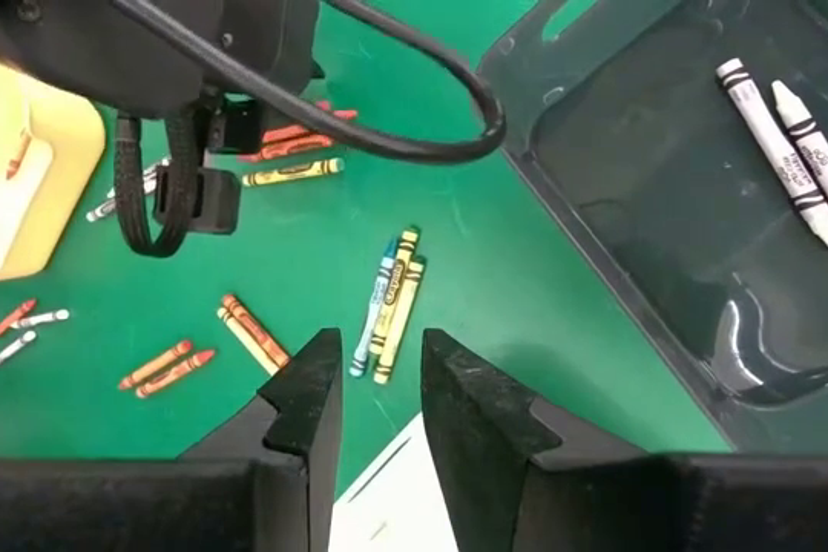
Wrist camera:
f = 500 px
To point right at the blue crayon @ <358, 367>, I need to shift 2 mm left and 110 mm down.
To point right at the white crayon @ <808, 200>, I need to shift 183 mm right and 11 mm up.
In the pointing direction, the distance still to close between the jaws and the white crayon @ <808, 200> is 107 mm.
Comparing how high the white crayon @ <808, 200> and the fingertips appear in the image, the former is higher.
